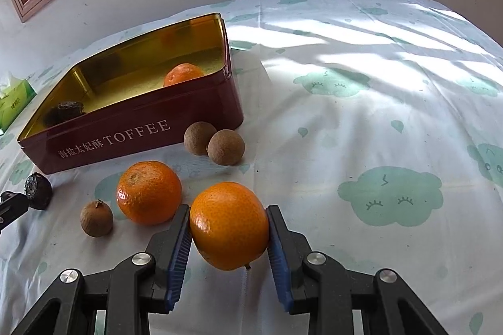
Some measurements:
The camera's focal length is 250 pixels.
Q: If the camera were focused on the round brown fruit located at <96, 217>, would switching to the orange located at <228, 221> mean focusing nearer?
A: Yes.
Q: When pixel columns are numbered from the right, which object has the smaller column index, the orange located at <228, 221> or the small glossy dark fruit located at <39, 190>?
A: The orange.
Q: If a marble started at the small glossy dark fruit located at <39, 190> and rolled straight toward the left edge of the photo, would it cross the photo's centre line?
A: No.
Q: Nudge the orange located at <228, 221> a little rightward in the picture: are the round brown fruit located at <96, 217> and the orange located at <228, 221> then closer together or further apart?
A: Further apart.
